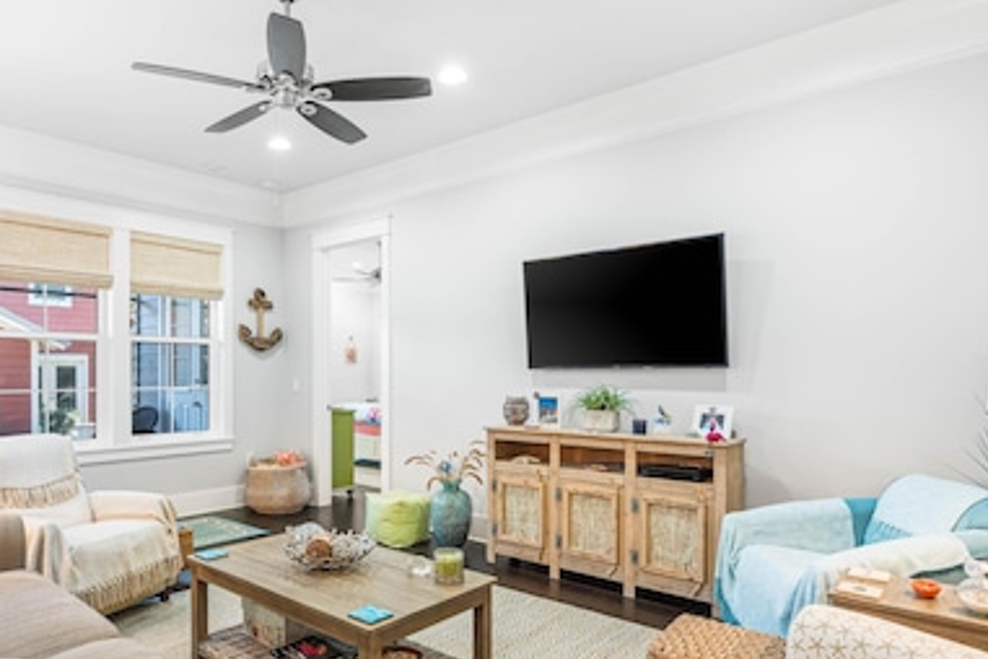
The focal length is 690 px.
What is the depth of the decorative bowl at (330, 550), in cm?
262.7
